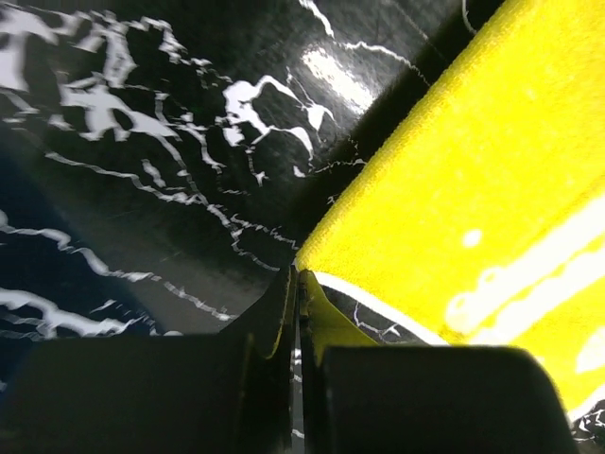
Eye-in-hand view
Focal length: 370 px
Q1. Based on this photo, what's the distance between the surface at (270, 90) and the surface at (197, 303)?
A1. 103 millimeters.

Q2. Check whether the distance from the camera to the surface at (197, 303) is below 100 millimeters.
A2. Nope.

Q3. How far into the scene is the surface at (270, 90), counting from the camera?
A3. 141 millimeters.

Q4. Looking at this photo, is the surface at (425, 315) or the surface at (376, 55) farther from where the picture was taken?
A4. The surface at (425, 315).

